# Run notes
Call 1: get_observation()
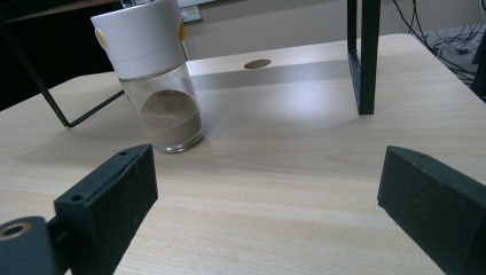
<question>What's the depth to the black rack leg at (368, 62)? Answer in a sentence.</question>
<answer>It's 270 mm away.</answer>
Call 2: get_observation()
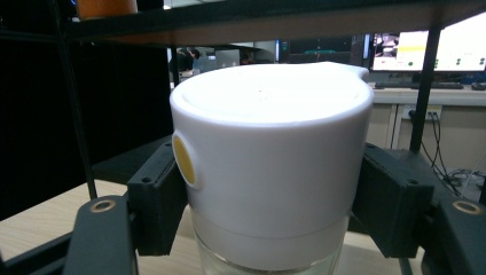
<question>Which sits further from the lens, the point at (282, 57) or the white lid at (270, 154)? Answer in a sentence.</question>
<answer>The point at (282, 57) sits farther back.</answer>
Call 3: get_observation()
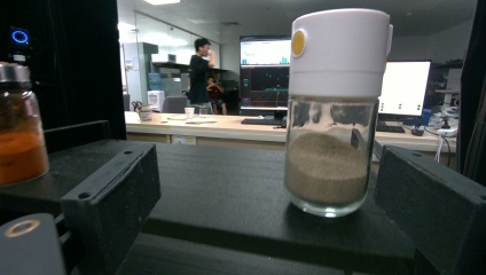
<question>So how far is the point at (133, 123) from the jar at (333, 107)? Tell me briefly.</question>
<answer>1730 mm or so.</answer>
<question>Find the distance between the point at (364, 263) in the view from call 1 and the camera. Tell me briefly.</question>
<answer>Around 162 mm.</answer>
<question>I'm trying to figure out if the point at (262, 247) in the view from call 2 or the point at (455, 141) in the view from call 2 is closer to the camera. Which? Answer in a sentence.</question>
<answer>The point at (262, 247) in the view from call 2 is nearer.</answer>
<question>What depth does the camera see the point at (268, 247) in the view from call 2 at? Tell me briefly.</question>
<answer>Around 70 mm.</answer>
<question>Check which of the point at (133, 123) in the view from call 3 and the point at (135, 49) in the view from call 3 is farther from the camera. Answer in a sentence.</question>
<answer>That would be the point at (135, 49) in the view from call 3.</answer>
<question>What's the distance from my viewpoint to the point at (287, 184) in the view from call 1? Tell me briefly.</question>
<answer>Around 234 mm.</answer>
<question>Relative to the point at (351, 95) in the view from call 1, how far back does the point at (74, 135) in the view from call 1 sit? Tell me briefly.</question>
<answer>Approximately 63 mm.</answer>
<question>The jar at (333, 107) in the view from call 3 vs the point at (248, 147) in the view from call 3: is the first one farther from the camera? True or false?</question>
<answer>false</answer>
